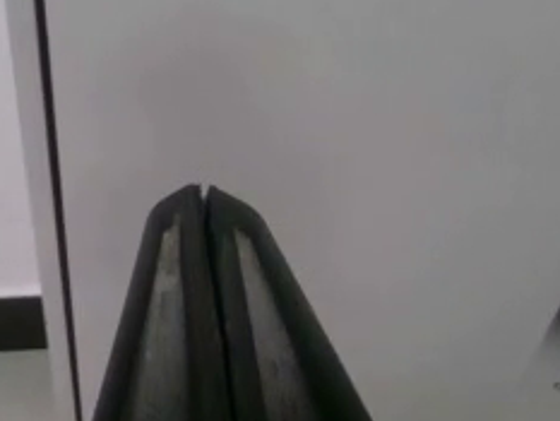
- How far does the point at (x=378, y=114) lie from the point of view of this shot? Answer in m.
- approximately 0.259 m
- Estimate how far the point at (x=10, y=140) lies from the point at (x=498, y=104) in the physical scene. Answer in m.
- approximately 0.354 m
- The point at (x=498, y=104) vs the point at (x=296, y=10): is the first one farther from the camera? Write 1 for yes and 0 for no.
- 1
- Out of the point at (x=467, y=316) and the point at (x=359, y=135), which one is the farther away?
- the point at (x=467, y=316)
